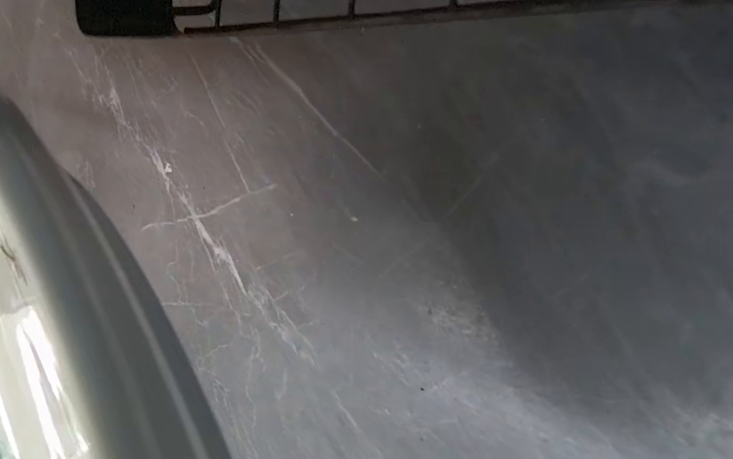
the spot at (223, 273) → the spot at (600, 153) length (mm): 194
the spot at (297, 405) → the spot at (373, 444) length (mm): 45
the spot at (501, 302) → the spot at (176, 87) length (mm): 198
the spot at (176, 87) distance from lens (mm): 321
distance from camera to the spot at (600, 153) (mm): 201
depth order the spot at (297, 405) vs the spot at (403, 293) - farther: spot at (297, 405)
